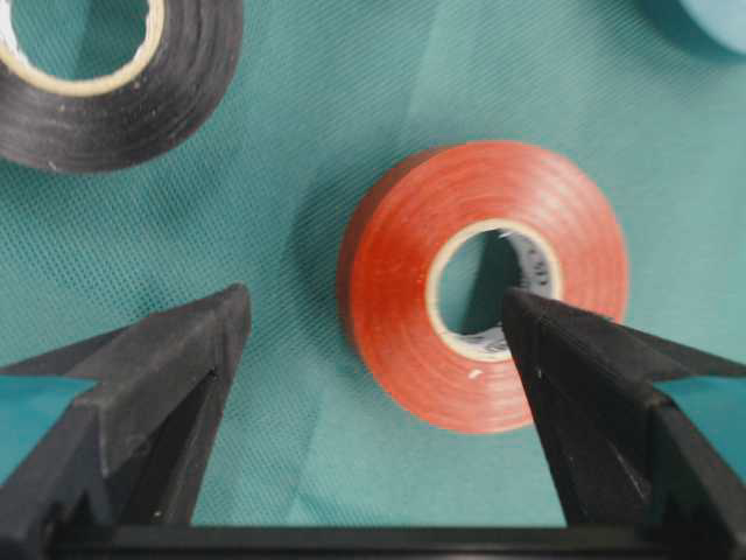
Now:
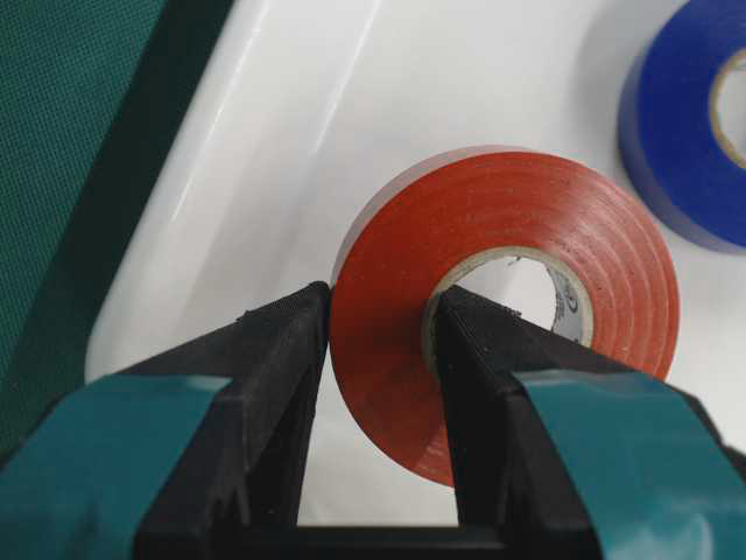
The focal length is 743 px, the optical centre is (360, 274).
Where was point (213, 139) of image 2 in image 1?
out of view
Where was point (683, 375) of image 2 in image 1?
out of view
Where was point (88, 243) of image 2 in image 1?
out of view
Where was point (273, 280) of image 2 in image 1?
out of view
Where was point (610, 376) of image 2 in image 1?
on the gripper
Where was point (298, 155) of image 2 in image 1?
out of view
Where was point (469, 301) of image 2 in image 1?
on the gripper
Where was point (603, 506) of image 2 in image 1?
on the gripper
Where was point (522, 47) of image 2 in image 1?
out of view
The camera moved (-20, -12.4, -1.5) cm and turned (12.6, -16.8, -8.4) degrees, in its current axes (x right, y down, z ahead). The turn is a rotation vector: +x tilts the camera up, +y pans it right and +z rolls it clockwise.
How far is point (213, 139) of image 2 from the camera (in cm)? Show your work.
Same point in image 1: out of view, so can't triangulate
Depth ≈ 18.0 cm
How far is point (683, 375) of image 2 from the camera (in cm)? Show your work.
Same point in image 1: out of view, so can't triangulate
Depth ≈ 20.9 cm
